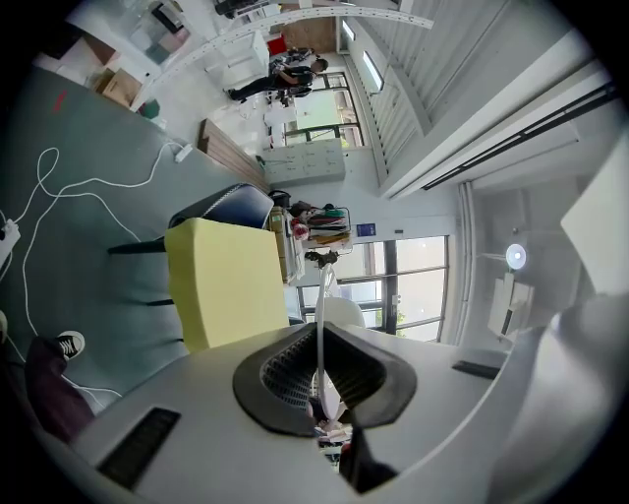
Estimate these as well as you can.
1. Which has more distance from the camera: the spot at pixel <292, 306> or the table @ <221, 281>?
I think the spot at pixel <292, 306>.
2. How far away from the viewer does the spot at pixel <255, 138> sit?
257.0 centimeters.
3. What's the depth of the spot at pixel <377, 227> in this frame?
The camera is 330.1 centimeters from the spot at pixel <377, 227>.
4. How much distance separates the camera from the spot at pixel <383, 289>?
Maybe 366.3 centimeters.
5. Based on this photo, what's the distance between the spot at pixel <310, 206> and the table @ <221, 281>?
It comes to 280.0 centimeters.
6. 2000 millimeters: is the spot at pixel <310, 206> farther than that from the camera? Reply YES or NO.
YES
